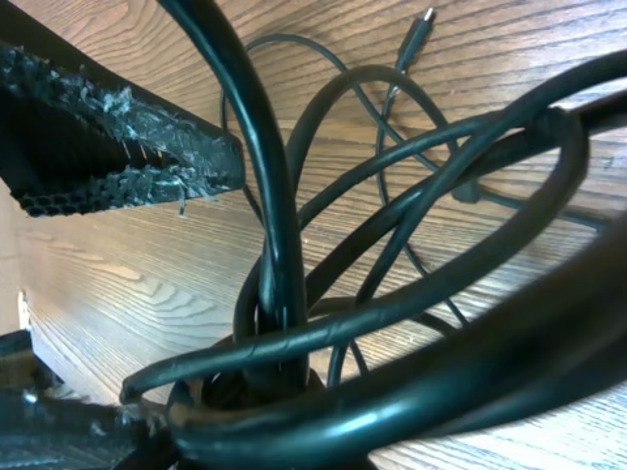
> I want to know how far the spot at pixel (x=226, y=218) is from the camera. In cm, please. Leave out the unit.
36.2
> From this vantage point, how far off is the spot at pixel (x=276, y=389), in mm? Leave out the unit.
81
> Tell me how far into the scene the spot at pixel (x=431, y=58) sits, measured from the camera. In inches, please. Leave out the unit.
9.1
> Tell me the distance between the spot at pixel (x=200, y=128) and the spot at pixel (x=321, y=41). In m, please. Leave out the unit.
0.210
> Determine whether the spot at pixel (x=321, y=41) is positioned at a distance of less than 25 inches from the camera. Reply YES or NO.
YES
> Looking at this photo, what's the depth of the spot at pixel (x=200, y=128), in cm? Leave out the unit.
9.2
